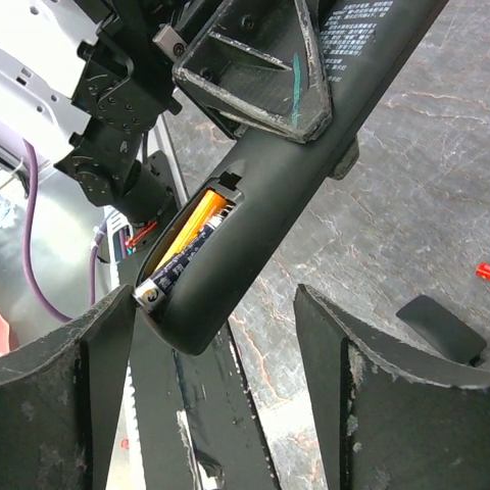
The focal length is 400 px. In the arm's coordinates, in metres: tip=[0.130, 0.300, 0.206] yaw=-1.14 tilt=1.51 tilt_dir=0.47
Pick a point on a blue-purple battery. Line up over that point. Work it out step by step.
Blue-purple battery: pixel (154, 288)
Going straight down, the gripper lands at: (213, 294)
Gap right in the image ≈ -0.017 m
Gap up in the image ≈ 0.001 m
Image right, in the arm's axes = (cos(yaw), sin(yaw)) = (cos(-1.14), sin(-1.14)) = (0.418, -0.909)
Image up, in the arm's axes = (-sin(yaw), cos(yaw)) = (0.909, 0.418)
Move = gap right * image right + gap up * image up = -0.017 * (0.418, -0.909) + 0.001 * (0.909, 0.418) = (-0.006, 0.016) m
Goal = tip + move = (0.130, 0.300) + (-0.006, 0.016) = (0.124, 0.316) m
Distance to move = sqrt((-0.006)^2 + 0.016^2) = 0.017 m
Lined up before moving (within 0.02 m)? 0.017 < 0.02, so yes
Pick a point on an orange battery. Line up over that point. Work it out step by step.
Orange battery: pixel (213, 203)
Going straight down, the gripper lands at: (213, 294)
Gap right in the image ≈ 0.009 m
Gap up in the image ≈ 0.029 m
Image right, in the arm's axes = (cos(yaw), sin(yaw)) = (cos(-1.14), sin(-1.14)) = (0.418, -0.909)
Image up, in the arm's axes = (-sin(yaw), cos(yaw)) = (0.909, 0.418)
Move = gap right * image right + gap up * image up = 0.009 * (0.418, -0.909) + 0.029 * (0.909, 0.418) = (0.030, 0.004) m
Goal = tip + move = (0.130, 0.300) + (0.030, 0.004) = (0.160, 0.304) m
Distance to move = sqrt(0.030^2 + 0.004^2) = 0.030 m
Lined up before moving (within 0.02 m)? 0.030 >= 0.02, so no
